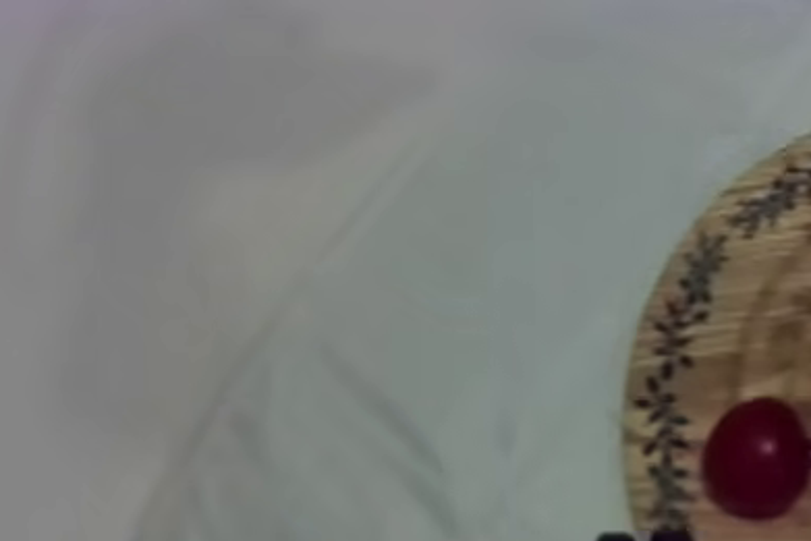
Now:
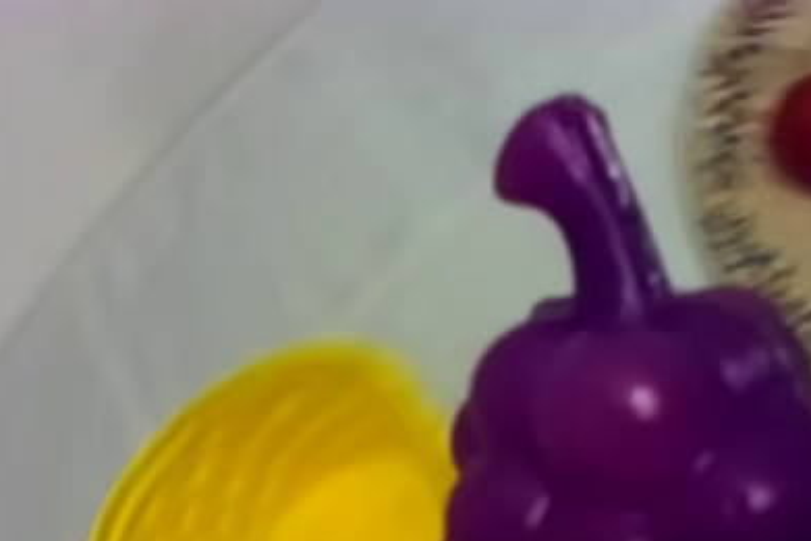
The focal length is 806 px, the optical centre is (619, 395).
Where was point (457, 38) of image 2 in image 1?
[388, 387]
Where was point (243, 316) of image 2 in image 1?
out of view
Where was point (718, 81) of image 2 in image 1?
[653, 411]
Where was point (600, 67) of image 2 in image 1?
[531, 405]
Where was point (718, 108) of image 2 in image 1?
[653, 442]
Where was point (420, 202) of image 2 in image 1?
out of view
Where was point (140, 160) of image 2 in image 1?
[124, 531]
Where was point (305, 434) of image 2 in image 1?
out of view
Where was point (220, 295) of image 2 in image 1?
out of view
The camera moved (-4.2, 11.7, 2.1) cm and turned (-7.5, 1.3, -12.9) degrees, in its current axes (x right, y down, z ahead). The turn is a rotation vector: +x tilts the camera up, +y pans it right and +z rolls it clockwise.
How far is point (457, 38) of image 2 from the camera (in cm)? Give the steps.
Match in image 1: (388, 387)
Lens distortion: too large to triangulate
Estimated depth ~ 44.5 cm
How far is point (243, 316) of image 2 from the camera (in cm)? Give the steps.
Match in image 1: out of view, so can't triangulate
Estimated depth ~ 43.7 cm
